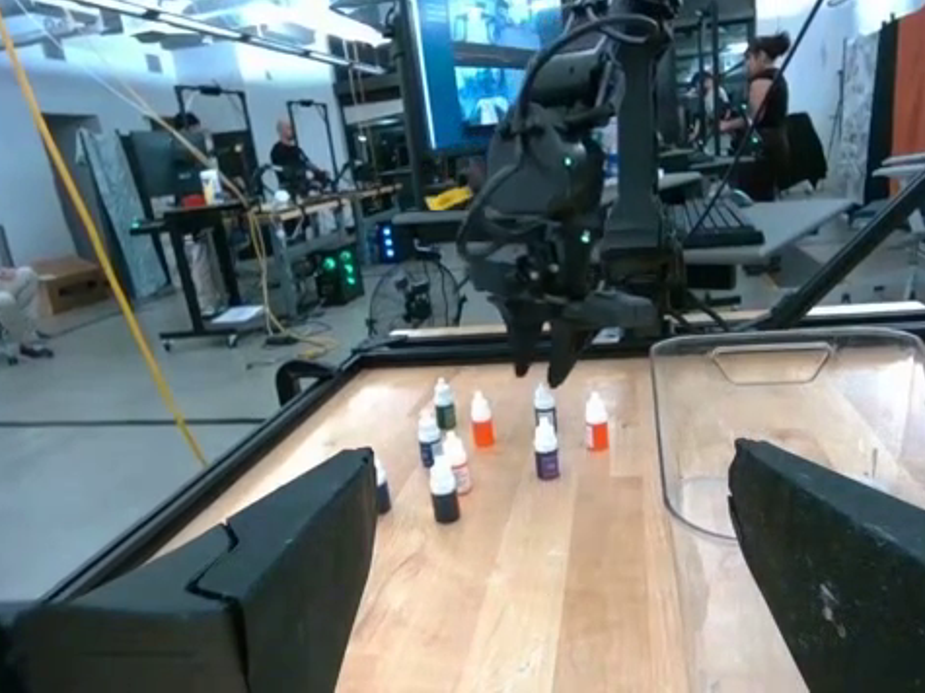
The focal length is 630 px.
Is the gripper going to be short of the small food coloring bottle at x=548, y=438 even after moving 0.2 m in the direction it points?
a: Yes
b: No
a
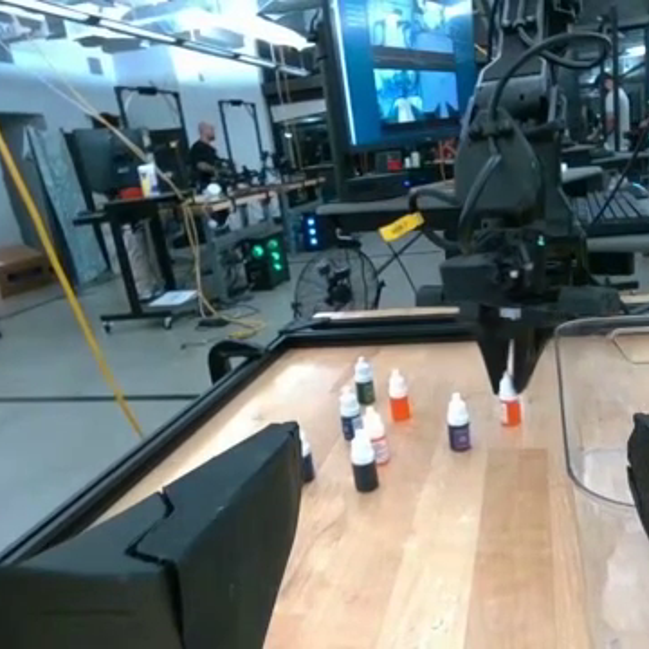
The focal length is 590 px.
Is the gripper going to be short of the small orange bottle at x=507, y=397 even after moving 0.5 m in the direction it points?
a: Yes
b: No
b
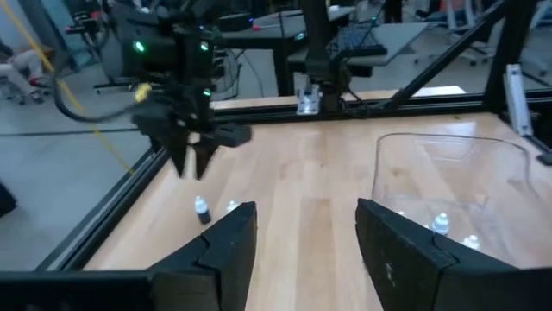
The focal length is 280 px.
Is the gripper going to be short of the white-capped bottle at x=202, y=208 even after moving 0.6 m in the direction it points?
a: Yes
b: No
b
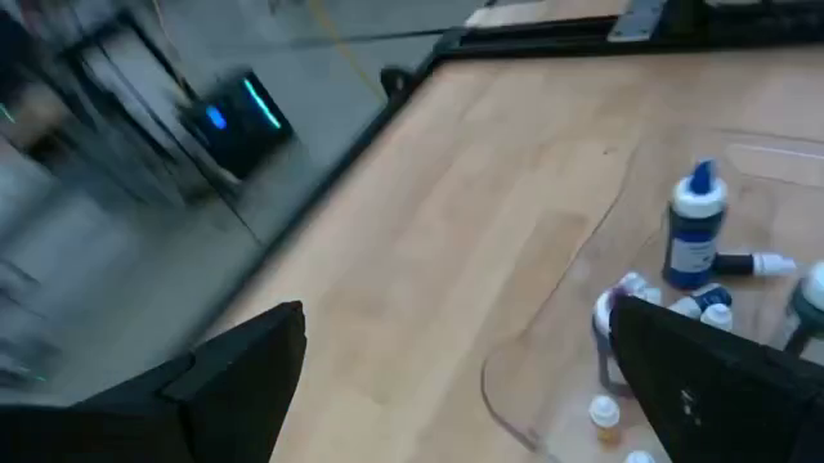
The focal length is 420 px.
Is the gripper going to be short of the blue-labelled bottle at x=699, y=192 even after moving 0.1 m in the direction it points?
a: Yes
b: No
a
